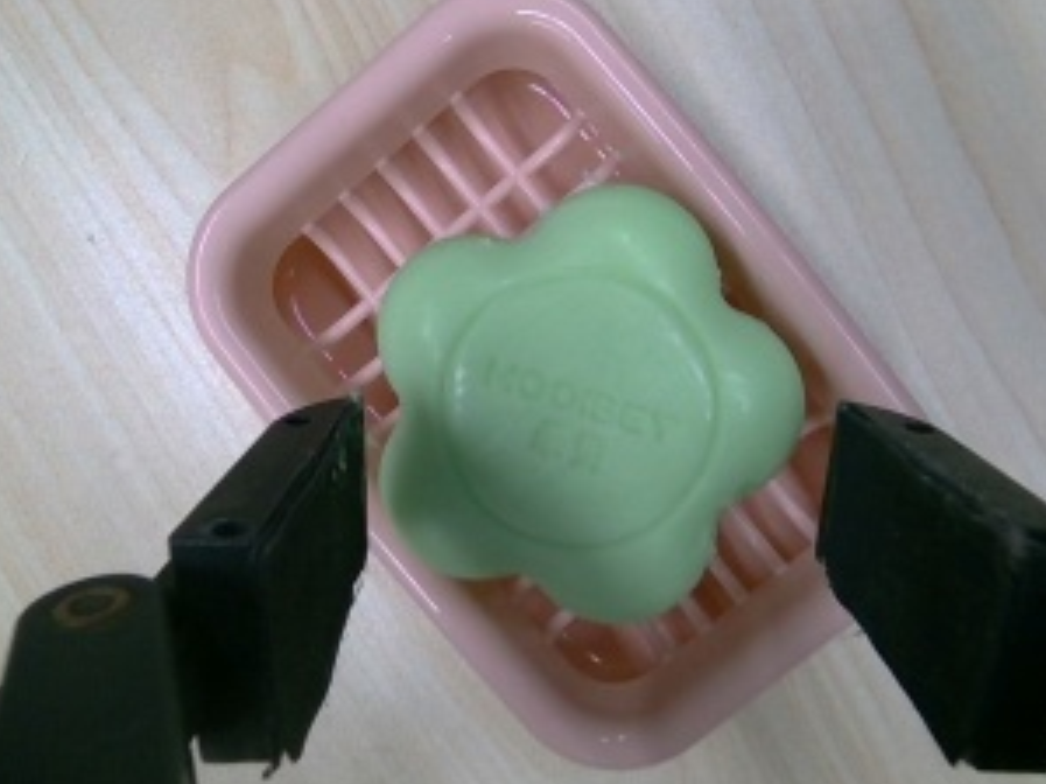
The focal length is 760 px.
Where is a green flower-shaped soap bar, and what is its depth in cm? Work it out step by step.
Position in the image: (599, 397)
Opposite edges: (452, 241), (694, 584)
Span in pixels = √((694 - 452)² + (584 - 241)²) = 420 px
Real span ≈ 6.2 cm
Depth = focal length × real span / span in pixels = 760 × 6.2 / 420 = 11.2 cm
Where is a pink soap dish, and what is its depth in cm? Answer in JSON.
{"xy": [502, 110], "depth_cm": 14.7}
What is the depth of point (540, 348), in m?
0.11
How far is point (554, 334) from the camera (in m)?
0.11
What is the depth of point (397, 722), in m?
0.17
